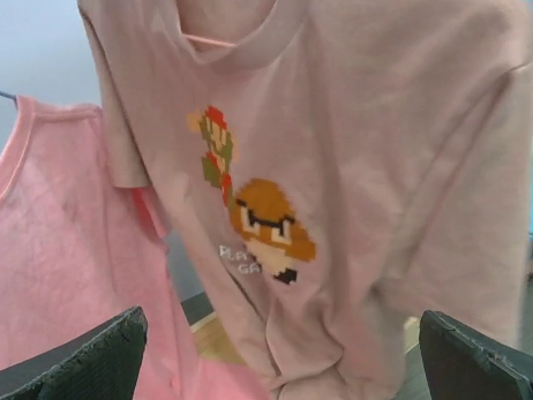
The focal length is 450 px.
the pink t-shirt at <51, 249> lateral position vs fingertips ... left by 8.1 inches
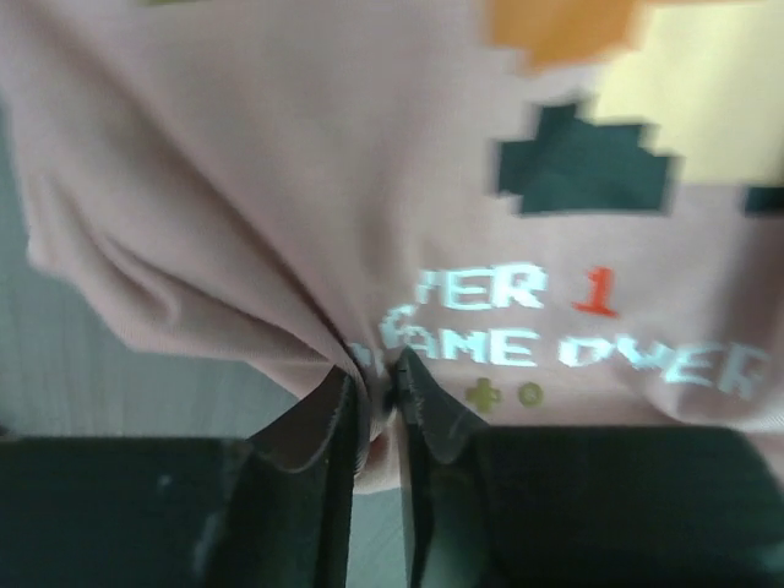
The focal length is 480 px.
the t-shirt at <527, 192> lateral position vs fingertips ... right by 1.4 inches
